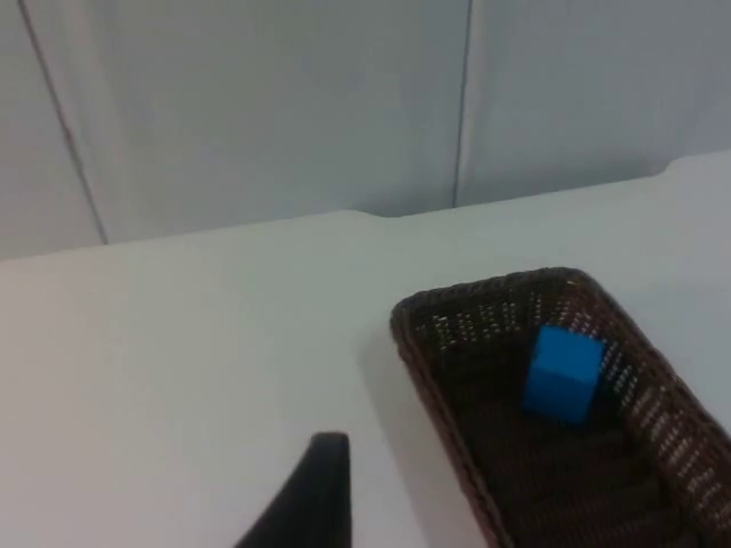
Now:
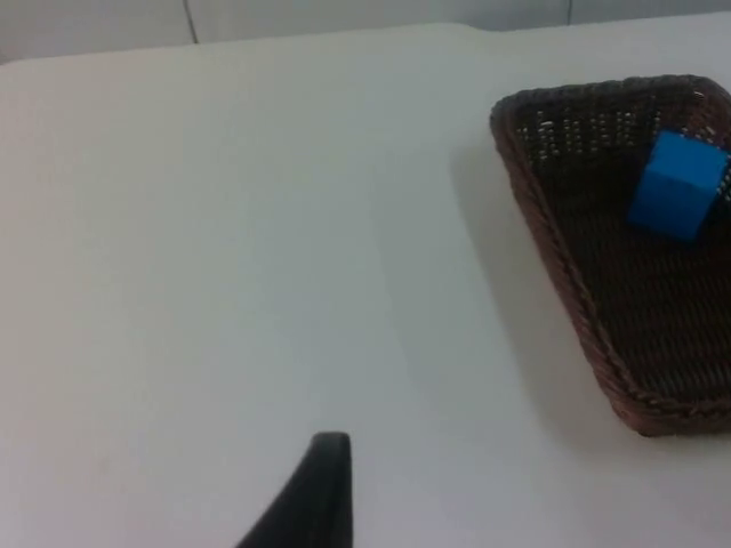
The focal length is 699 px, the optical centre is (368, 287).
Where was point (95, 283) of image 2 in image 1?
[8, 524]
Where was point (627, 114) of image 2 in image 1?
[512, 304]
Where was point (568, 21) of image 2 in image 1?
[453, 202]
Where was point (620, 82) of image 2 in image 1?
[503, 278]
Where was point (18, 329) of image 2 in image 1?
out of view
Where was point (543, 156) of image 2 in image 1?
[442, 347]
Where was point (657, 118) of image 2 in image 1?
[538, 304]
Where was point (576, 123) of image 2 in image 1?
[468, 316]
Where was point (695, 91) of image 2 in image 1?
[568, 281]
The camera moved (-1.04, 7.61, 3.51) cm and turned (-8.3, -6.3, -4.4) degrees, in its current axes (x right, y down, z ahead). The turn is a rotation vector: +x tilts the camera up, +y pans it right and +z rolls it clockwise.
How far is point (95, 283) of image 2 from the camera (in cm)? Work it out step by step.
Match in image 1: (8, 524)
Lens distortion: small
With the camera's turn undone = (8, 524) rotated by (8.3, 6.3, 4.4) degrees = (99, 384)
Disparity in y = 384 - 283 = 101 px
Pixels from centre = 384 - 287 = 97 px
Depth = (focal length · move down - pixels from centre · move ahead) / disparity = (699 · 7.61 - 97 · 3.51) / 101 = (5319.39 - 340.47) / 101 = 4978.92 / 101 = 49.3 cm
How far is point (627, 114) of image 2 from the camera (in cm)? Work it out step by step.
Match in image 1: (512, 304)
Lens distortion: small
With the camera's turn undone = (512, 304) rotated by (8.3, 6.3, 4.4) degrees = (598, 216)
Disparity in y = 216 - 114 = 102 px
Pixels from centre = 216 - 287 = -71 px
Depth = (focal length · move down - pixels from centre · move ahead) / disparity = (699 · 7.61 - (-71) · 3.51) / 102 = (5319.39 - (-249.21)) / 102 = 5568.6 / 102 = 54.6 cm
